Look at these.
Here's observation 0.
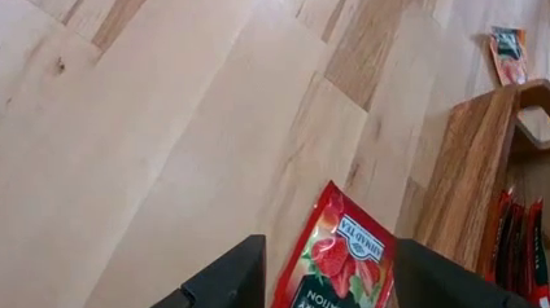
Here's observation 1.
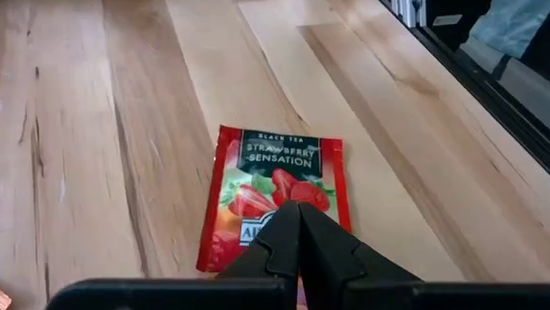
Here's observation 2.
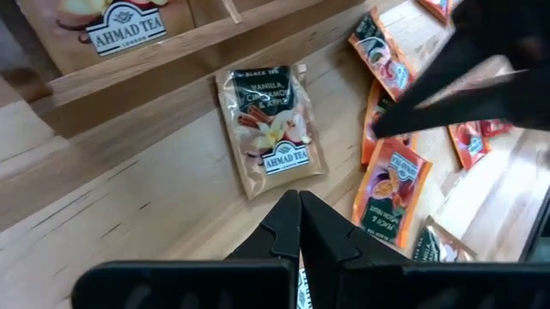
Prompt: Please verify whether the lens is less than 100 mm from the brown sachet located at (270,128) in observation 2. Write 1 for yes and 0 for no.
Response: 0

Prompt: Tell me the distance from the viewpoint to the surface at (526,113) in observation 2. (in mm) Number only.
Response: 117

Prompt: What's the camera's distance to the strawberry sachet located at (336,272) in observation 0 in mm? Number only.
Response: 209

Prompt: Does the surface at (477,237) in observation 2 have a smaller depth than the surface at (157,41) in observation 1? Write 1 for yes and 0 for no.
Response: 0

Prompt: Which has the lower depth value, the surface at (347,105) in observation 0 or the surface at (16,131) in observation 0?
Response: surface at (16,131) in observation 0

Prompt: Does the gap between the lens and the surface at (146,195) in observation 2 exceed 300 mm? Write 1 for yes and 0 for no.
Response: 0

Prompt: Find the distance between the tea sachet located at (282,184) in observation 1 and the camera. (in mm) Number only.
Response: 148

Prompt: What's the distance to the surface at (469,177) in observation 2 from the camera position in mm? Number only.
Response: 287

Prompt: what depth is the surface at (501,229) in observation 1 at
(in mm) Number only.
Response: 154

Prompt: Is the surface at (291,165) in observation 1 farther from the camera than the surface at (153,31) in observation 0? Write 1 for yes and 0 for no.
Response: 0

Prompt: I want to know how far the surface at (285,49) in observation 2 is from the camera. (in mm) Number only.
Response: 191

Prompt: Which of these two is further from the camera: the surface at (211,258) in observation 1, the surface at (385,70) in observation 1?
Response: surface at (385,70) in observation 1

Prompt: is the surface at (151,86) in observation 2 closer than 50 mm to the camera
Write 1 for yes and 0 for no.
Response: 0

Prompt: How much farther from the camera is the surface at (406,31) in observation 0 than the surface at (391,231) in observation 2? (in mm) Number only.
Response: 85

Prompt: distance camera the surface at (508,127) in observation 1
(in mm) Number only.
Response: 203

